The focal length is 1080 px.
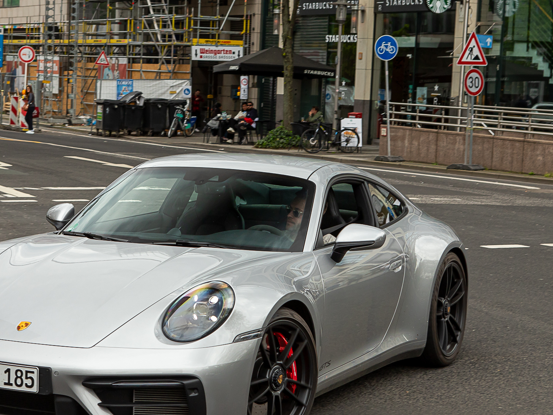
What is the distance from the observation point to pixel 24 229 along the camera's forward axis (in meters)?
13.0

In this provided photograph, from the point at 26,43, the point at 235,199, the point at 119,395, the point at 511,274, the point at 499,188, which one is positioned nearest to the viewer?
the point at 119,395

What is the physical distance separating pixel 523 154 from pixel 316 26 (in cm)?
1687

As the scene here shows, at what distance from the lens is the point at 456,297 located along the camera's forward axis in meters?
7.03

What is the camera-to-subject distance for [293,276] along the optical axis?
16.7ft

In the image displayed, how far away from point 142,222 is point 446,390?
1.98 metres

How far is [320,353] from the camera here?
5238 millimetres

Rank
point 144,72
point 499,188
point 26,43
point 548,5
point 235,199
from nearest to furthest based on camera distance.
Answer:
point 235,199, point 499,188, point 548,5, point 144,72, point 26,43

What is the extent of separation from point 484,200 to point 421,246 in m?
12.3

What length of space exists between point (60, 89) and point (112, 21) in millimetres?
5791

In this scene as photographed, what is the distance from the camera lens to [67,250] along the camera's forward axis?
17.1ft

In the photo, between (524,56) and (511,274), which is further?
(524,56)

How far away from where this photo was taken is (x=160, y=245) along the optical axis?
531 cm

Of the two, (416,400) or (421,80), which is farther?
(421,80)

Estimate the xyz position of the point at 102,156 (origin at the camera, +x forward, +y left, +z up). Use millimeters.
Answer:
(26029, 4210, 1237)

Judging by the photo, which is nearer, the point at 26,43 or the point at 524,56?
the point at 524,56

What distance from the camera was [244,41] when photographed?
46.1 metres

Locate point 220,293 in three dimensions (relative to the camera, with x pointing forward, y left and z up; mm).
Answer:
(4668, 243, -374)

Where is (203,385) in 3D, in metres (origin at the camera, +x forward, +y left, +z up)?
(4.37, 0.30, -0.72)

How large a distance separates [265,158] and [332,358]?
136 cm

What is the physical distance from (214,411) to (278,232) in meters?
1.35

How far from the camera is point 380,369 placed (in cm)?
654

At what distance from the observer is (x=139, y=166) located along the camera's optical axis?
20.7ft
